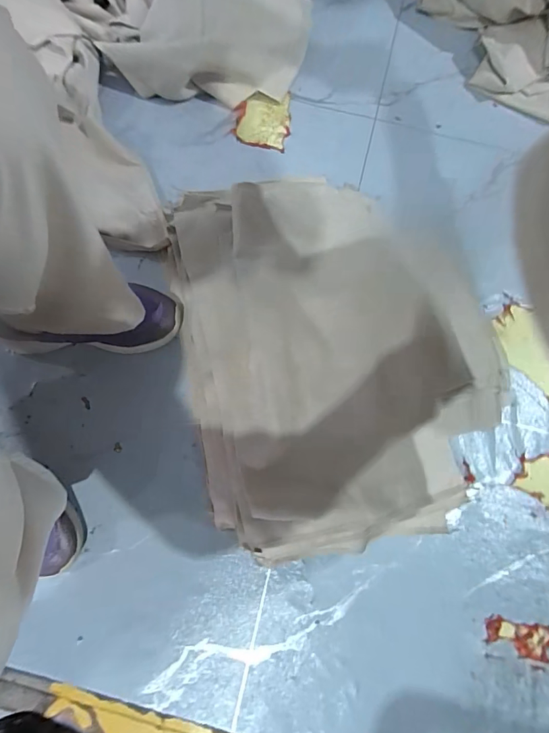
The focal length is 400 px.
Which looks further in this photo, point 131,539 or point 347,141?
point 347,141

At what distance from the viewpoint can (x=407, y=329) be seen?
52.7 centimetres

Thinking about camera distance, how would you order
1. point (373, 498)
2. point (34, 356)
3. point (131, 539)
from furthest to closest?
point (34, 356), point (131, 539), point (373, 498)

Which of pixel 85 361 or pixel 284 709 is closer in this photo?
pixel 284 709

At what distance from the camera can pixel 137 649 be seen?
1.630 feet

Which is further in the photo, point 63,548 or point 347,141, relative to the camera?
point 347,141

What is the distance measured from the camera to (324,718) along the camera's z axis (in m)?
0.49

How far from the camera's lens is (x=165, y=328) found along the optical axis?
1.890 feet

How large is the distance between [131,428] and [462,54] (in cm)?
90.7

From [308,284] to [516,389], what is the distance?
35.6 centimetres

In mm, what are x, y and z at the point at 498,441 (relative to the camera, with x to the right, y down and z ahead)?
(330, 110, 584)

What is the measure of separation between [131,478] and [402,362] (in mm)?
404

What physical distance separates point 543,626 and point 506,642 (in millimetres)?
54

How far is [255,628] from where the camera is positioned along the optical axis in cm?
50.7

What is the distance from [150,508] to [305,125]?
0.69m

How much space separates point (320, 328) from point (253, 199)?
21.4 centimetres

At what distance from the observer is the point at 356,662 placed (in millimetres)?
513

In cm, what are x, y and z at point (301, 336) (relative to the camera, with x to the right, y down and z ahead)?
(3.7, -4.0, 53.0)

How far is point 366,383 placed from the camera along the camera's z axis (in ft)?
1.66

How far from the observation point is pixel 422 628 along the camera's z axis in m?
0.52

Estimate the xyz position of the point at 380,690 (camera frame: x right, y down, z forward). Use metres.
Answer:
(0.135, 0.412, 0.505)

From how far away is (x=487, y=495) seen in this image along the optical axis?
0.56 meters

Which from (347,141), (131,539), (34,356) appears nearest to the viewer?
(131,539)
